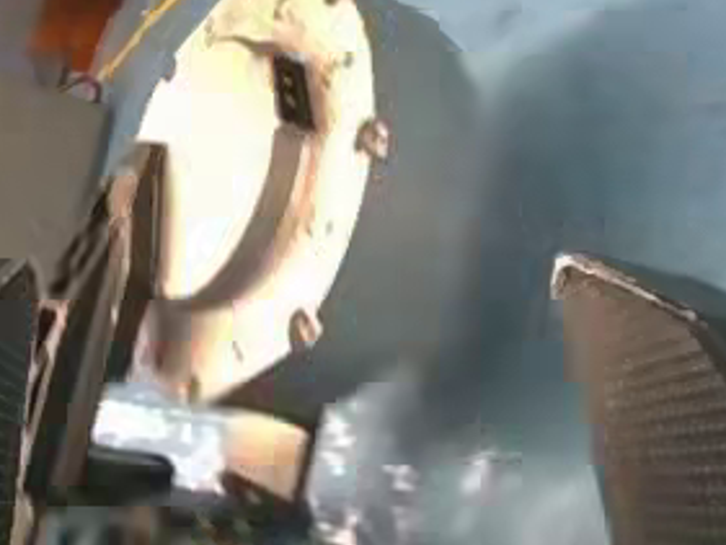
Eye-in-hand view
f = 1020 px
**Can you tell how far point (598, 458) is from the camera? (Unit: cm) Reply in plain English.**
In camera coordinates, point (598, 458) has a depth of 10.3 cm.

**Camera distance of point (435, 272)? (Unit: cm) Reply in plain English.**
Seen from the camera, point (435, 272) lies at a depth of 17.9 cm.

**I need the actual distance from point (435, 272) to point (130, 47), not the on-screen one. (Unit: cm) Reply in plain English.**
A straight line from point (435, 272) to point (130, 47) would be 68.3 cm long.

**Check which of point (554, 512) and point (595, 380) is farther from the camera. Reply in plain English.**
Of the pair point (554, 512) and point (595, 380), the one farther out is point (554, 512).

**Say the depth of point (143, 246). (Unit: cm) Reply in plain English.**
Point (143, 246) appears at a camera distance of 19.6 cm.

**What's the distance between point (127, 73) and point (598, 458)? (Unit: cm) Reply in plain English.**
The 3D distance between point (127, 73) and point (598, 458) comes to 73.6 cm.

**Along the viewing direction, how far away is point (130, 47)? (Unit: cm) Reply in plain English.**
The range from the camera to point (130, 47) is 80.6 cm.

